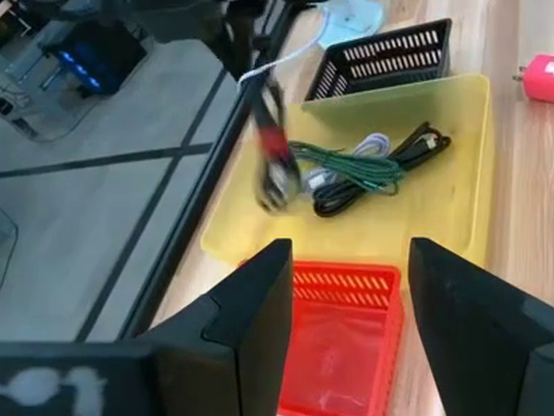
To centre the pink-red plug in the shot, which way should the camera pan, left or right?
Answer: right
Pushing the yellow bin at pixel (439,209) rightward: does that bring it nearer the image centre?
Answer: no
